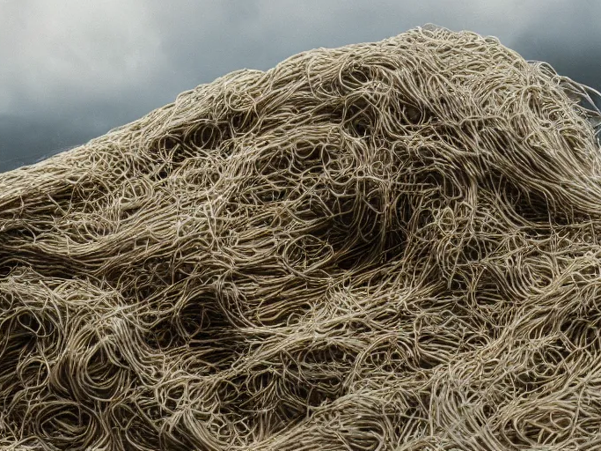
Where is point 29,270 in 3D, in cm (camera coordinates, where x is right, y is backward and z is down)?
(-135, -436, 23)

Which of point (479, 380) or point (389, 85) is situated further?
point (389, 85)

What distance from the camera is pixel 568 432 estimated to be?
350 centimetres

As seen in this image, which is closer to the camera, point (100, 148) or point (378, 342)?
point (378, 342)

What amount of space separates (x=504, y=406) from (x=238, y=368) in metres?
1.22

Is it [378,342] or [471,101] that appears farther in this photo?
[471,101]

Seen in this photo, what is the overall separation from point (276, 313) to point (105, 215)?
1.10 metres

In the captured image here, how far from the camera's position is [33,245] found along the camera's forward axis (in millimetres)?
4415

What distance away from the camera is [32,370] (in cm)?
416

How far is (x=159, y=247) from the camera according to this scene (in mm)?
4297

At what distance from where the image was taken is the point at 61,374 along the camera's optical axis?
401 cm

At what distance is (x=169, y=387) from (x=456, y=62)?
2684mm

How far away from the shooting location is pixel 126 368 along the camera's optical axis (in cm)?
399

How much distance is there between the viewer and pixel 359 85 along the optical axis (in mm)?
4852

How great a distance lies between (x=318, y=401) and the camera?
13.1 ft

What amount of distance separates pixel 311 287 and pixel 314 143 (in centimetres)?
81

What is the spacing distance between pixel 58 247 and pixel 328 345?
147 cm

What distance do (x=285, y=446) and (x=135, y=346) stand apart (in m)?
0.87

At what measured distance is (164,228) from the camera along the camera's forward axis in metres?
4.41

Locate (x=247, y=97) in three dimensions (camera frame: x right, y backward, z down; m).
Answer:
(-0.30, -5.00, -0.74)

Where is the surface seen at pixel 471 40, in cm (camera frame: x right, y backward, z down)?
(111, -564, -120)
